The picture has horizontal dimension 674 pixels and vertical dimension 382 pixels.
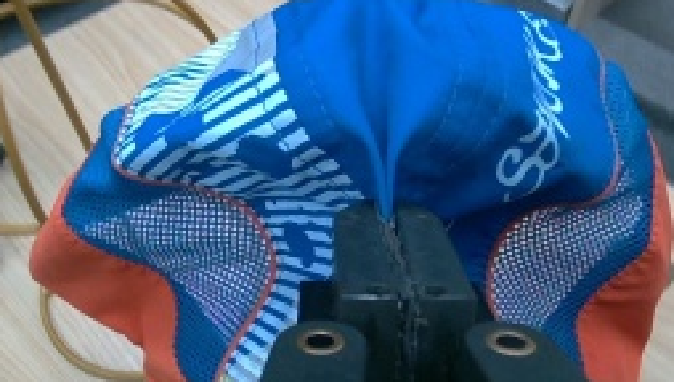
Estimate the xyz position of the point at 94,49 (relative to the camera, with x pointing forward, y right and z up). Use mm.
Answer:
(581, -244, 142)

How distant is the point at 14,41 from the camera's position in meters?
1.580

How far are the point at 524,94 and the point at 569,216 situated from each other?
0.031m

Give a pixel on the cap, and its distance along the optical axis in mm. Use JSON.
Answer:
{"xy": [370, 160], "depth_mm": 116}

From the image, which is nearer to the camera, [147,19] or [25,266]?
[25,266]

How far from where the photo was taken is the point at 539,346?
0.070 meters

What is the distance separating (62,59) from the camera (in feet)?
1.871

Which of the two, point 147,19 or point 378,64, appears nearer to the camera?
point 378,64

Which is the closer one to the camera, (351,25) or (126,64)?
(351,25)

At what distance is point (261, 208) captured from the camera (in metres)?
0.130

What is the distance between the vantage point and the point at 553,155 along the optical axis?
118mm

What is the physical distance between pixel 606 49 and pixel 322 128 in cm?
162.4

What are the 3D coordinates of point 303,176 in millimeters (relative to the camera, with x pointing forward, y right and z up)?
(121, -7, 3)

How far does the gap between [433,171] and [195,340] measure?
0.075 metres

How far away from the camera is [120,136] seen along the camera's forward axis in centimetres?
13.1

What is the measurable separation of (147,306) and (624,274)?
121 millimetres

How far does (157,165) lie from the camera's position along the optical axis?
12.2cm

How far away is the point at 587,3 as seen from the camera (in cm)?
150.8
